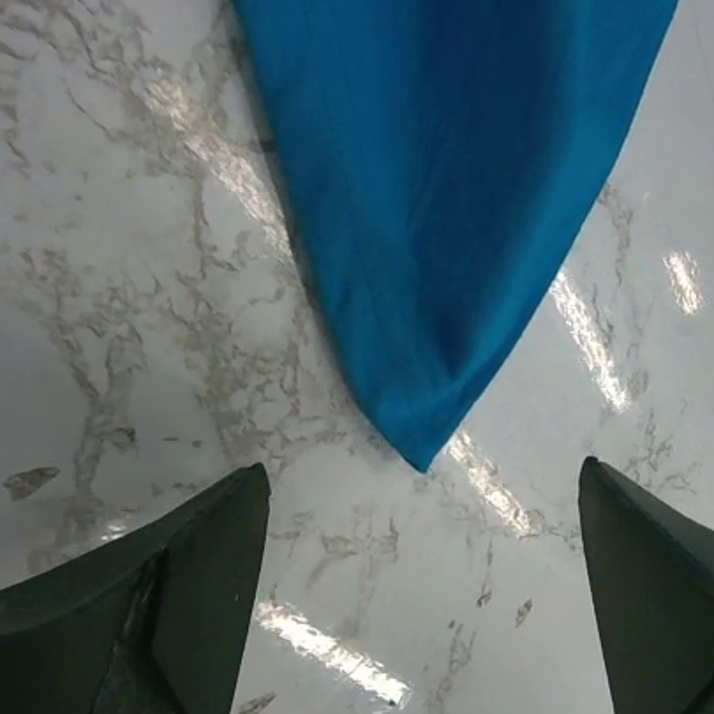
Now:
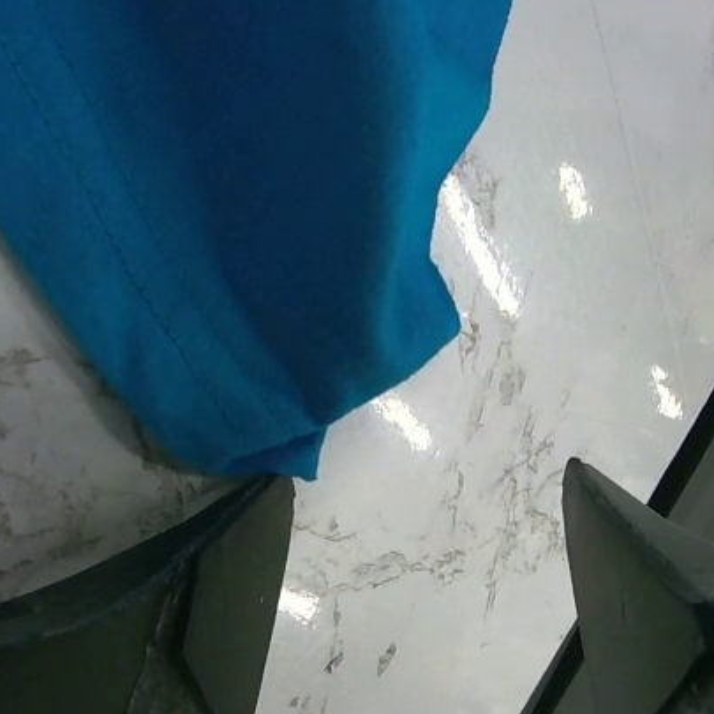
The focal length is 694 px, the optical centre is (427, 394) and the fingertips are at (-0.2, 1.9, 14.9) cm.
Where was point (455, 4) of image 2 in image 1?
[606, 80]
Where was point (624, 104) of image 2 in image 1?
out of view
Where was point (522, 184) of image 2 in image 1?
[651, 215]
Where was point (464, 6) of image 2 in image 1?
[612, 81]
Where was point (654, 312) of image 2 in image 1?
out of view
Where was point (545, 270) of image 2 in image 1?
[669, 290]
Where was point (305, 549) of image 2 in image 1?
[472, 485]
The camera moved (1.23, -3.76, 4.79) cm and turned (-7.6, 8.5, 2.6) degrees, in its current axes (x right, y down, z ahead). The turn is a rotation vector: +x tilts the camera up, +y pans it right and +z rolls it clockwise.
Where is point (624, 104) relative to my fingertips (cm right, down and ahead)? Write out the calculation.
In image 1: out of view, so can't triangulate
Depth ≈ 20.1 cm
Right of the camera = (x - centre x) * depth / focal length = (624 - 427) * 20.1 / 694 = 5.7 cm
Down from the camera = (y - centre y) * depth / focal length = (104 - 394) * 20.1 / 694 = -8.4 cm
Offset = (right, down, depth) - fingertips = (5.7, -8.4, 20.1) - (-0.2, 1.9, 14.9) = (5.9, -10.3, 5.2) cm
Between the fingers? no
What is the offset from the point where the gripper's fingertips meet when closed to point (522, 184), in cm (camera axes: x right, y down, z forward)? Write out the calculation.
In image 1: (651, 215)
Lens distortion: small
Corrected for the turn = (651, 215) rotated by (7.6, -8.5, -2.6) degrees = (539, 113)
Shift in y = 113 - 184 = -71 px
Pixels from centre = 113 - 394 = -281 px
Depth = (focal length * move down - pixels from centre * move ahead) / shift = (694 * (-3.76) - (-281) * 4.79) / (-71) = (-2609.44 - (-1345.99)) / (-71) = -1263.45 / (-71) = 17.8 cm
Right of the camera = (x - centre x) * depth / focal length = (522 - 427) * 17.8 / 694 = 2.4 cm
Down from the camera = (y - centre y) * depth / focal length = (184 - 394) * 17.8 / 694 = -5.4 cm
Offset = (right, down, depth) - fingertips = (2.4, -5.4, 17.8) - (-0.2, 1.9, 14.9) = (2.6, -7.3, 2.9) cm
Between the fingers? no
